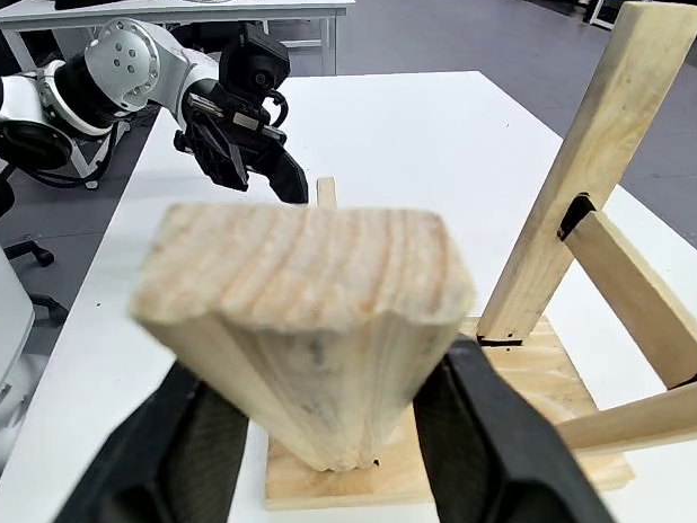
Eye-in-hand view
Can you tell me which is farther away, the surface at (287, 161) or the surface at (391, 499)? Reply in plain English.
The surface at (287, 161) is more distant.
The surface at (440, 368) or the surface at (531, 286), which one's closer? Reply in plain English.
The surface at (440, 368), it seems.
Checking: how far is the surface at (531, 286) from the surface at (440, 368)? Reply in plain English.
It's about 0.178 meters.
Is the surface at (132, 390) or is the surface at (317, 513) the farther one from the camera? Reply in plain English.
The surface at (132, 390) sits farther back.
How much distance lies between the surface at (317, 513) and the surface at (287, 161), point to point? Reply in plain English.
About 0.267 meters apart.
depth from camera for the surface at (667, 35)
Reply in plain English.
0.141 meters or so.
